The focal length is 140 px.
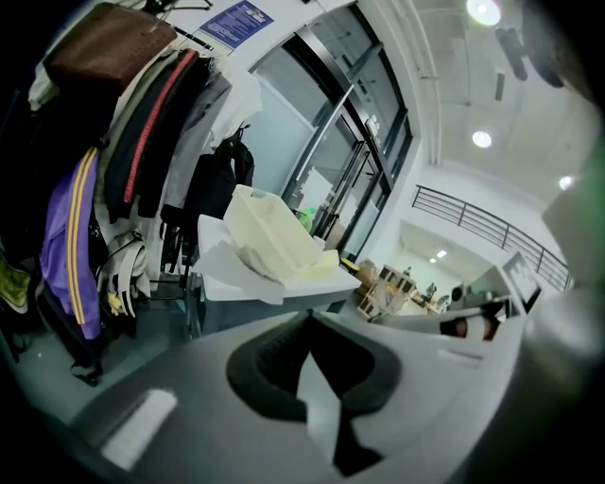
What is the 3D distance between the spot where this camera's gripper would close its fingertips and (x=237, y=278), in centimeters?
21.8

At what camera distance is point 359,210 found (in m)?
2.687

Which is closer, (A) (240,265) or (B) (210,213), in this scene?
(A) (240,265)

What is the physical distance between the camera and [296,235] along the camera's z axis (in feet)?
2.050

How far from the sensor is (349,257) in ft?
11.097

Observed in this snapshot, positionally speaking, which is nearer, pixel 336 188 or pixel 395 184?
pixel 336 188

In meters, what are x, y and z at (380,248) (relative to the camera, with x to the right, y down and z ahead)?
(1.922, 0.183, 3.505)

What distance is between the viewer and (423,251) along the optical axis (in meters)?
4.060

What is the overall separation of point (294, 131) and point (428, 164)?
17.115ft

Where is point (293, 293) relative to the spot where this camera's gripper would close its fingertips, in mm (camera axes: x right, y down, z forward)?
(-43, 82, 244)

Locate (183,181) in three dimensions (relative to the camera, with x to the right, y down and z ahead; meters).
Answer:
(-0.519, -0.250, 0.464)

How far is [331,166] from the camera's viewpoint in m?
1.781

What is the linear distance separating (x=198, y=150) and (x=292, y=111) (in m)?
1.224

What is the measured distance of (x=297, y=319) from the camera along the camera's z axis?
0.095 meters

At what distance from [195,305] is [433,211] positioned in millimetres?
5490

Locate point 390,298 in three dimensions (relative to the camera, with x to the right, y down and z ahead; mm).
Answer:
(1326, 907, 1987)

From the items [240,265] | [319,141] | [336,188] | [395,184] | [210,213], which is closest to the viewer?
[240,265]

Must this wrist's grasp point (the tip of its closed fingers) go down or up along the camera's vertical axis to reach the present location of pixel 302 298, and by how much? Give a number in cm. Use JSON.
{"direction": "down", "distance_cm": 11.5}

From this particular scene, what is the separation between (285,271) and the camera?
372mm

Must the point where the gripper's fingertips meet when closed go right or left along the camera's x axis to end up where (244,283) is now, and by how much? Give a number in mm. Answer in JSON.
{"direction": "left", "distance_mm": 134}

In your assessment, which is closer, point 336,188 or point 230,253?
point 230,253

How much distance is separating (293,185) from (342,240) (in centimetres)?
165.0

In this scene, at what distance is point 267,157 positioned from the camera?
125.0 cm

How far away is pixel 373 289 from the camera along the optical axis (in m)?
2.201

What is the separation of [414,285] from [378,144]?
2.383 meters

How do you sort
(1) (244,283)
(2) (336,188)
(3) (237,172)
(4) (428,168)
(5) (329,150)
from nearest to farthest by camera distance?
(1) (244,283), (3) (237,172), (5) (329,150), (2) (336,188), (4) (428,168)

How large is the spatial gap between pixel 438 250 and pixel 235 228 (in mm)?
5680
